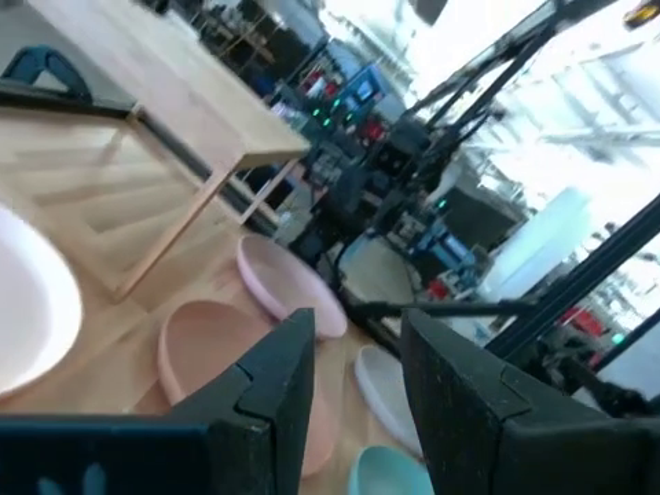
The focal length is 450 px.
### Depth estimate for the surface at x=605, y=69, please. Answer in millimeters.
Somewhere near 3924 millimeters.

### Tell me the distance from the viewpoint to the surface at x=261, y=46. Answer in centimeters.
Depth: 462.9 centimeters.

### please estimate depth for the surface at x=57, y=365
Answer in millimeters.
That's 259 millimeters.

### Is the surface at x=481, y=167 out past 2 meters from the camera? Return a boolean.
true

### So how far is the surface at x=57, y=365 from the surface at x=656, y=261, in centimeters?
About 433.7 centimeters, straight-line.

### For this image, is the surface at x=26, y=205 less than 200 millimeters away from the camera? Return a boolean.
false

